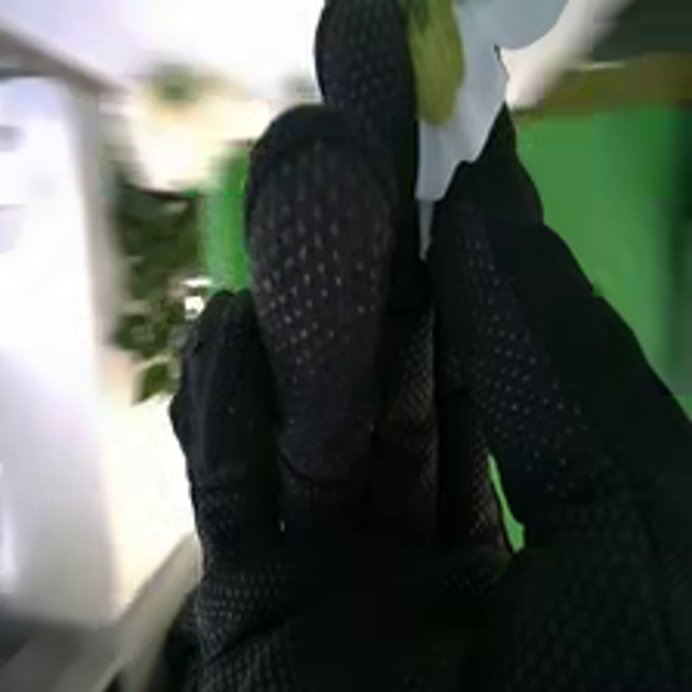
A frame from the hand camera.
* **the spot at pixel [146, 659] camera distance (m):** 3.08
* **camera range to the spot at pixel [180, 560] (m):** 3.61
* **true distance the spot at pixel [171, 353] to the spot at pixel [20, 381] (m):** 1.05
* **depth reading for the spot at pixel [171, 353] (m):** 2.92
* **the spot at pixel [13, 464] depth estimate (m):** 2.70
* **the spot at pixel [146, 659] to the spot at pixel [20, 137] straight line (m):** 2.53
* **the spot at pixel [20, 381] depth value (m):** 2.62
